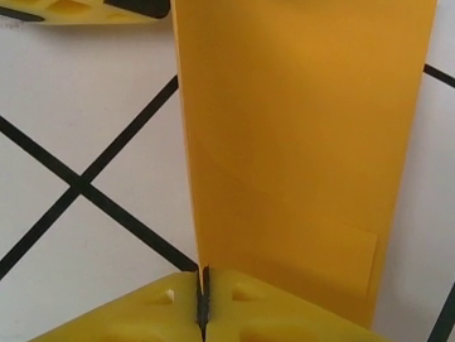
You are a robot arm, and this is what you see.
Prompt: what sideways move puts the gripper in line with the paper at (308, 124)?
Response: right by 1 inch

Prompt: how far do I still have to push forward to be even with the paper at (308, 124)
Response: roughly 2 inches

